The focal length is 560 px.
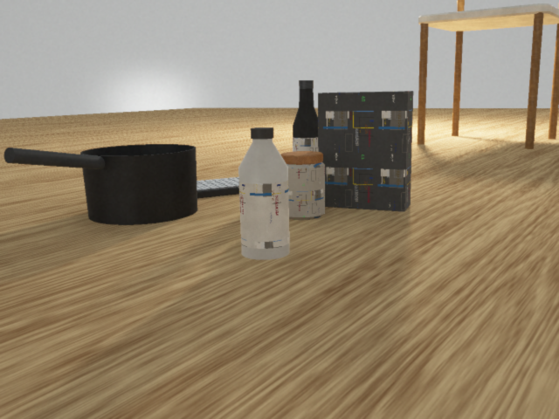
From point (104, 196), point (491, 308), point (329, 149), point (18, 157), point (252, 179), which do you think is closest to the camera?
point (491, 308)

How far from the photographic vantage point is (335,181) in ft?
3.32

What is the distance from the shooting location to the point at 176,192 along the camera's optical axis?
3.104 feet

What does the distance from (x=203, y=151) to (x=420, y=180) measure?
0.94 metres

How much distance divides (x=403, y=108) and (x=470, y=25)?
53.55 inches

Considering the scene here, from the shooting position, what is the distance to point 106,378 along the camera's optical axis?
0.43m

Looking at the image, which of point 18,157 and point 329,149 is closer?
point 18,157

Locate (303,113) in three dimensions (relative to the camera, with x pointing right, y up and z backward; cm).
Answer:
(4.9, 19.6, -114.4)

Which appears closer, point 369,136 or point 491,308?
point 491,308

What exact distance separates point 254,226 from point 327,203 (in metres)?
0.34

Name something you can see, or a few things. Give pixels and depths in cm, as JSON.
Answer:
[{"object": "pot", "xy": [128, 180], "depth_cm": 90.6}, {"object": "bottle", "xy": [264, 199], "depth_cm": 70.3}, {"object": "box", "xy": [366, 148], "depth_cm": 97.7}, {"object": "jar", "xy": [306, 184], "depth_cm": 91.2}]

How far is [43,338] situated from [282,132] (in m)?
2.38

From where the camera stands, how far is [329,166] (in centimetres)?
101.0

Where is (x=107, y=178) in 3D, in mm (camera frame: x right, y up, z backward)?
(-280, 51, -911)

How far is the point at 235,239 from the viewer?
0.82 m

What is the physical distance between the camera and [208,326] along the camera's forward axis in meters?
0.52

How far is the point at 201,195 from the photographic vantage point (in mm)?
1138

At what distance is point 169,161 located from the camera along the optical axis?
92.5cm
